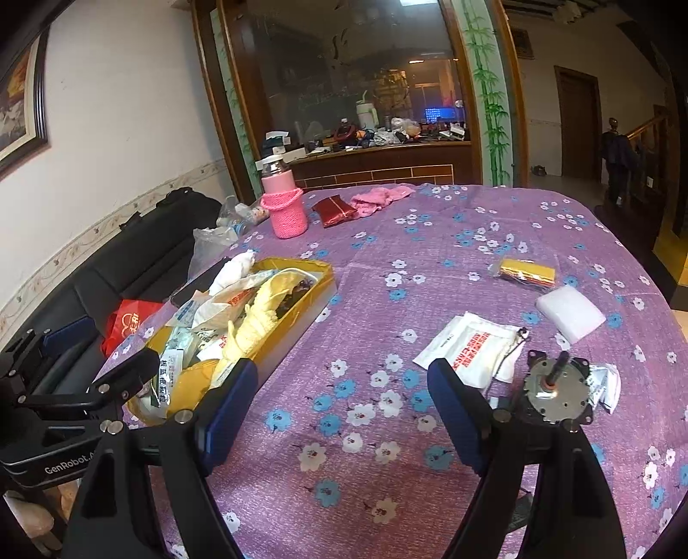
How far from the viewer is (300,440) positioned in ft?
0.644

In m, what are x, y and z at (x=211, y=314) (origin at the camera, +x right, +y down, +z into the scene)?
(-0.145, 0.026, 0.265)

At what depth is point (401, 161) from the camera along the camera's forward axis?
3.717ft

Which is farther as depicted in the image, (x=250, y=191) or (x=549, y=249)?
(x=250, y=191)

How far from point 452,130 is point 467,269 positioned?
102.6 cm

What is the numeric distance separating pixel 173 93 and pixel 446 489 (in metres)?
2.162

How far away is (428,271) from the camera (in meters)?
0.368

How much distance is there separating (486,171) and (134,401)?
5.021ft

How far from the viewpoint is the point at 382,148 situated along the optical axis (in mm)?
1111

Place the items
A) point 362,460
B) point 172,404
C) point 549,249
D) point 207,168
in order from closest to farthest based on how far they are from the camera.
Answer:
point 362,460
point 172,404
point 549,249
point 207,168

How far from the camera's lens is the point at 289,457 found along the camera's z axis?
18.3 centimetres

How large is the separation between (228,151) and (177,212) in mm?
580

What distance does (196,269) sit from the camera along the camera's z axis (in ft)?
3.319

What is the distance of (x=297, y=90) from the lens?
122.9 centimetres

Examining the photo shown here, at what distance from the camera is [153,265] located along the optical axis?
104.8 cm

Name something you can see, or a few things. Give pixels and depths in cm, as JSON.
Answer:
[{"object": "white pouch", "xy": [469, 348], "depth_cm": 22.9}]

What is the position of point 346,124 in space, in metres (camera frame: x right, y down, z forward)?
(0.021, -0.906, 1.245)

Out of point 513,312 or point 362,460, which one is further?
point 513,312
